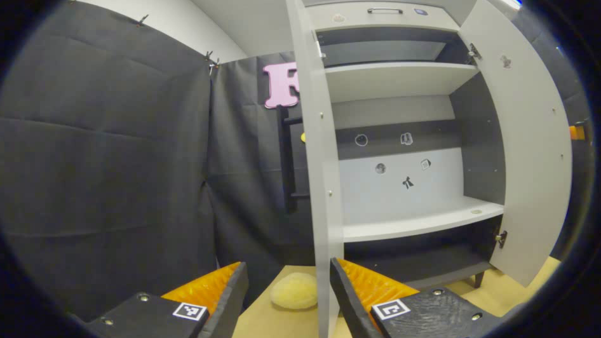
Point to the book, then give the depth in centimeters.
not in the image

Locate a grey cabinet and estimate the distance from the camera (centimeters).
(403, 81), 51.5 centimetres

